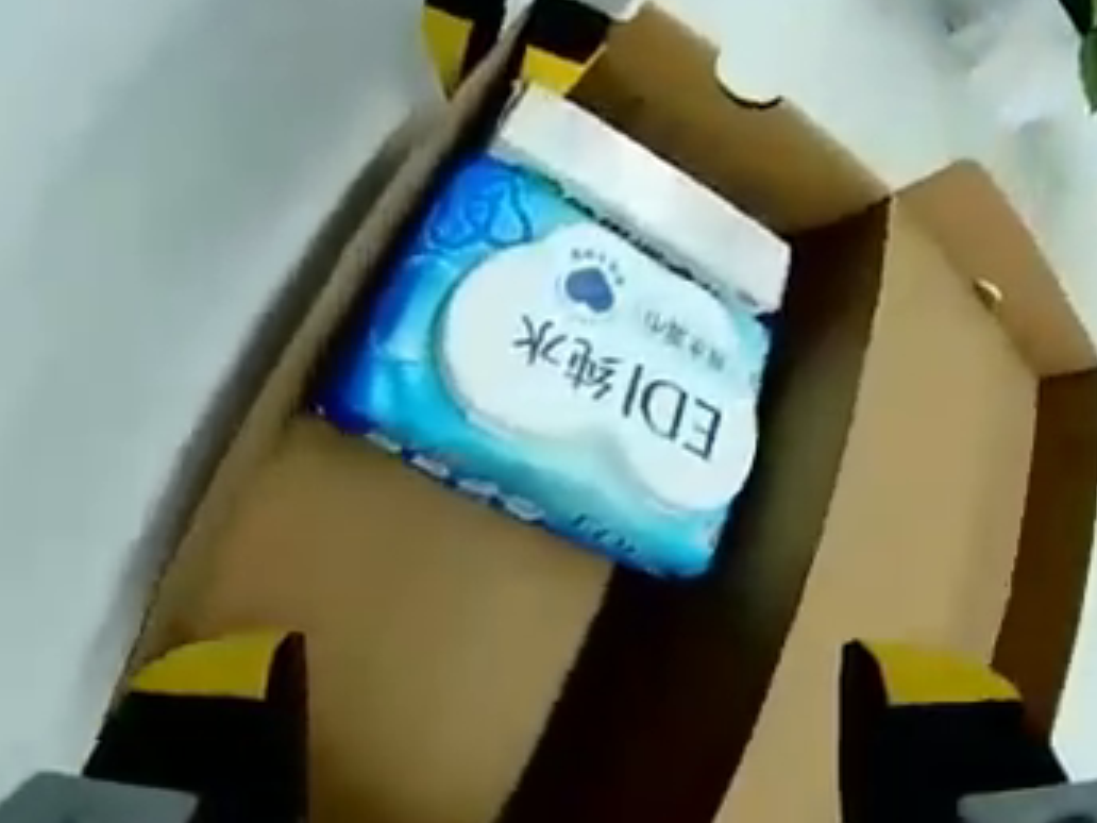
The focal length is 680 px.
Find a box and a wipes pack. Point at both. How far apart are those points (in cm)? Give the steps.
Box: pixel (578, 760), depth ≈ 21.3 cm
Wipes pack: pixel (556, 349), depth ≈ 19.8 cm
Offset in the image plane ≈ 15.1 cm
Depth offset = 21.3 − 19.8 = 1.5 cm
Distance = √(offset in the image plane² + depth offset²) = √(15.1² + 1.5²) = 15.2 cm
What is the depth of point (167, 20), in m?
0.245
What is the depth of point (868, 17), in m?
0.454
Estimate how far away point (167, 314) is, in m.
0.219
